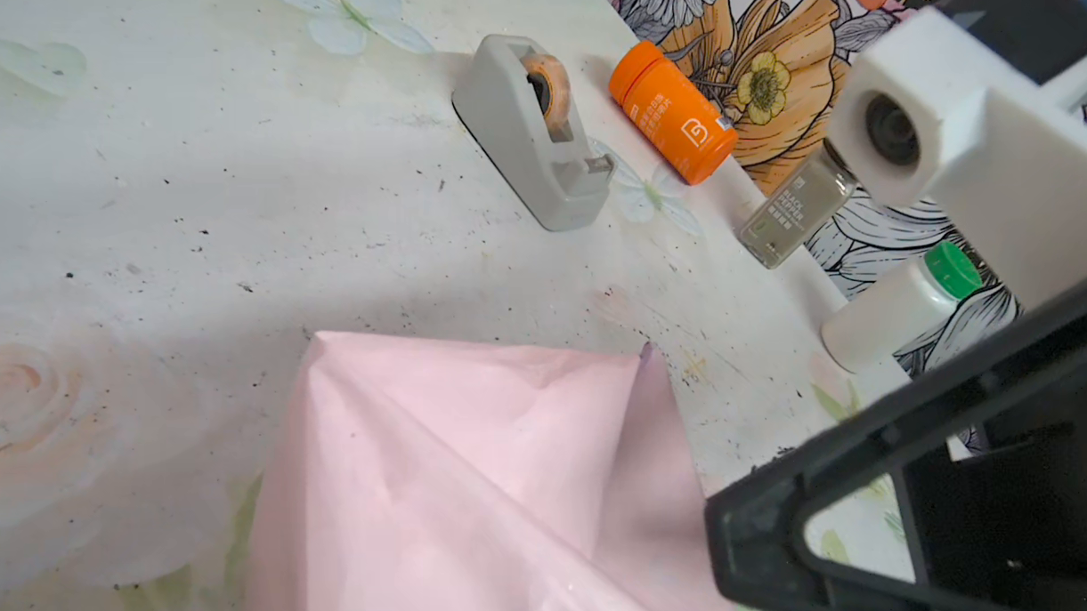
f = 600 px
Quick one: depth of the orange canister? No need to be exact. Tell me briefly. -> Depth: 487 millimeters.
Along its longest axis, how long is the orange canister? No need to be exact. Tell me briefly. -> About 114 millimeters, I think.
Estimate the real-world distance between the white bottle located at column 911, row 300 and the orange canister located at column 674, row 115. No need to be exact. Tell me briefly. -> About 225 millimeters.
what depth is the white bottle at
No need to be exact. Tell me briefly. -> Its depth is about 438 millimeters.
